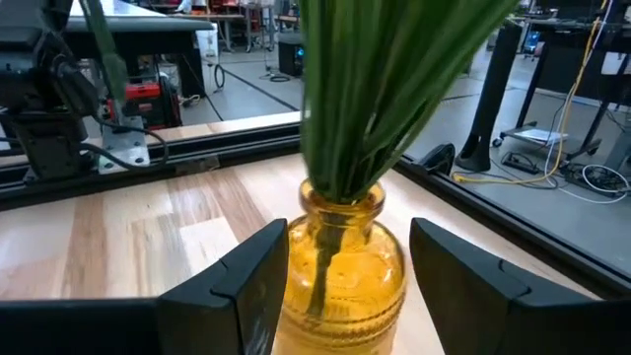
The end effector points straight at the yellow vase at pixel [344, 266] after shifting 2 mm left and 13 mm down.
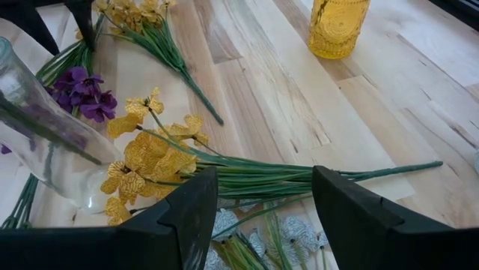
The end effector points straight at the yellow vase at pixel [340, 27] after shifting 111 mm right and 76 mm up.
